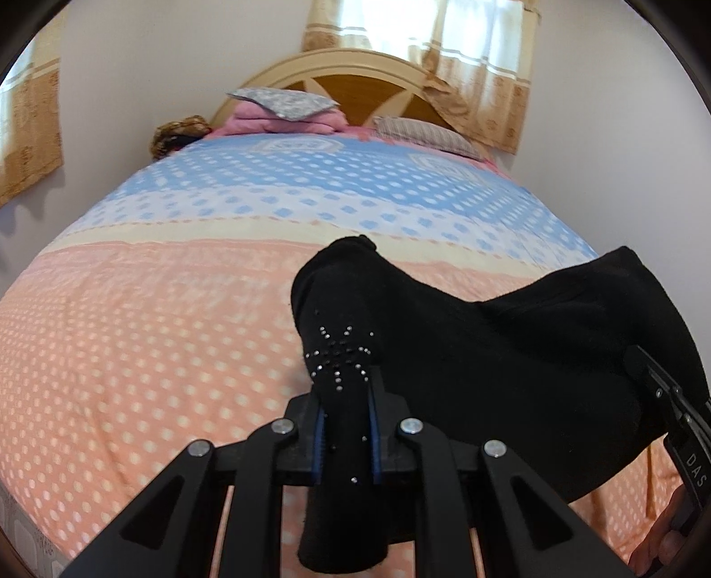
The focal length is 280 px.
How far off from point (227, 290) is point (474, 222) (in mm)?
501

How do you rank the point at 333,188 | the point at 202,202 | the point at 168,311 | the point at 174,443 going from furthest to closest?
the point at 333,188 → the point at 202,202 → the point at 168,311 → the point at 174,443

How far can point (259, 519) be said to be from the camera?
0.039 metres

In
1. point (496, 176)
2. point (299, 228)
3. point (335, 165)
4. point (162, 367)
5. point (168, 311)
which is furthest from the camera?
point (496, 176)

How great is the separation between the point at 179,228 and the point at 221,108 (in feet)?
5.130

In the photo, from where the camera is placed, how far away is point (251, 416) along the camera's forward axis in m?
0.182

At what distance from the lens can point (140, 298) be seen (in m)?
0.251

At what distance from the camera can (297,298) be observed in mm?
135

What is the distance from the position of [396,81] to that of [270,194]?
1412mm

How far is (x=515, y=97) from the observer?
127.7 centimetres

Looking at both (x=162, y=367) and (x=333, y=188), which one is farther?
(x=333, y=188)

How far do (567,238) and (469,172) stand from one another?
50.9cm

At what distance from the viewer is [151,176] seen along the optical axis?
1.948 ft

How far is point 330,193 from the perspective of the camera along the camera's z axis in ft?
1.734

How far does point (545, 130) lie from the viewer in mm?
1397

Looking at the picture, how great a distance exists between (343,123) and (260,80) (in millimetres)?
711

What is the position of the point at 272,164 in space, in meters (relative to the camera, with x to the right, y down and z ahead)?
(-0.224, -0.344, 0.673)

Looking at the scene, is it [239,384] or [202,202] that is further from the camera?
[202,202]

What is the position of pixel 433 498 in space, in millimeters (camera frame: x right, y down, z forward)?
(18, 46, 46)

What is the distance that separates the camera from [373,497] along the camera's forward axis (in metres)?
0.070

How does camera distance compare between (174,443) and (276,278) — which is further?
(276,278)

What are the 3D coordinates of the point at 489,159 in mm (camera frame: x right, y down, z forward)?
(907, -879, 1545)

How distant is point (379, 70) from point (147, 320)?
174.0 cm
